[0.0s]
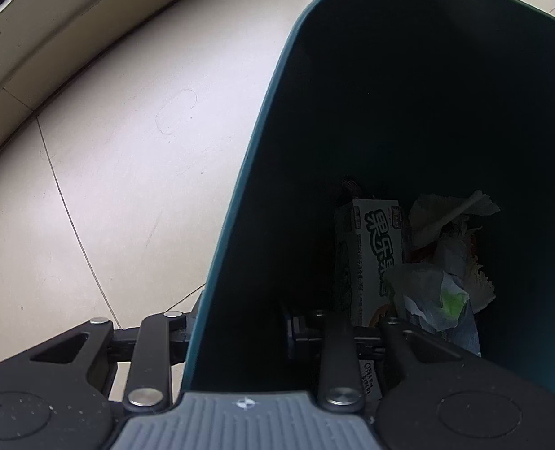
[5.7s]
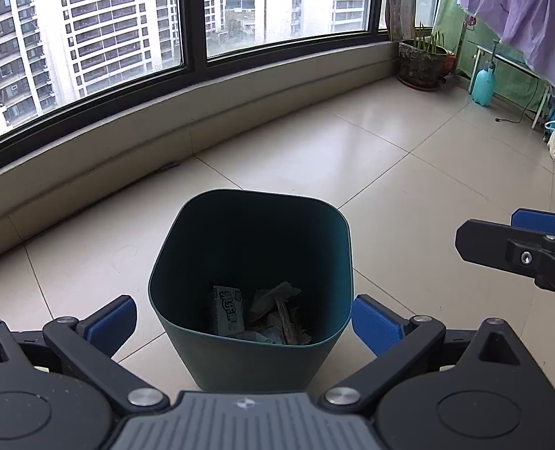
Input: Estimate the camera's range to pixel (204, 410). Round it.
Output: 5 cm
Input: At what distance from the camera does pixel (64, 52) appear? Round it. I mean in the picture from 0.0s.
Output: 41 cm
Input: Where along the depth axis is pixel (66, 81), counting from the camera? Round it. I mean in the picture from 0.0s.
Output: 47 cm
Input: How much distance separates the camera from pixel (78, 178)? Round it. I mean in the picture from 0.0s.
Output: 43 cm
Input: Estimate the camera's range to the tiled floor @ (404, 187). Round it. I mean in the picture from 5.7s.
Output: 79 cm
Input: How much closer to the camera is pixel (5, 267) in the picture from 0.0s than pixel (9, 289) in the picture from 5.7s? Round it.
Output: 9 cm
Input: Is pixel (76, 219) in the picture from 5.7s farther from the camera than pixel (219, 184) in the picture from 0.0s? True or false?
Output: true
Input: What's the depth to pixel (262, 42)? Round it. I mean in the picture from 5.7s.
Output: 85 cm
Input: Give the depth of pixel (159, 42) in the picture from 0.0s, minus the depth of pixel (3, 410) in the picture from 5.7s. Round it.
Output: 42 cm
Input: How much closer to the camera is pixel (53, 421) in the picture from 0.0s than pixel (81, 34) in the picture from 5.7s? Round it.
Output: 46 cm
